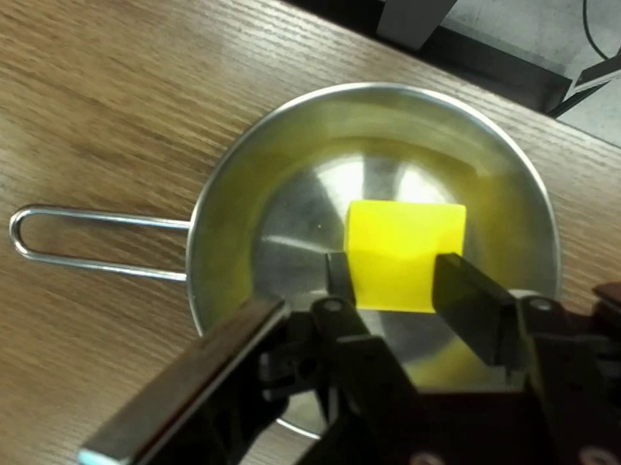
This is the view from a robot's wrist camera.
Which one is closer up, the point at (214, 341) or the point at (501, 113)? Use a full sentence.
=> Measured from the camera, the closer of the point at (214, 341) and the point at (501, 113) is the point at (214, 341).
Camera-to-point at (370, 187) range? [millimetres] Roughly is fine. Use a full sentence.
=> Relative to the camera, the point at (370, 187) sits at a depth of 191 millimetres.
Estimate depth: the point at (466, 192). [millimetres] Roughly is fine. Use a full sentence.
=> Measured from the camera, the point at (466, 192) is 189 millimetres away.
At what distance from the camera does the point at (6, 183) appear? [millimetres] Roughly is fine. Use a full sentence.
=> The point at (6, 183) sits 200 millimetres from the camera.
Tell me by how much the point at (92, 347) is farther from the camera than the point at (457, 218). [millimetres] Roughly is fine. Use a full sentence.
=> Compared with the point at (457, 218), the point at (92, 347) is farther from the lens by 40 millimetres.
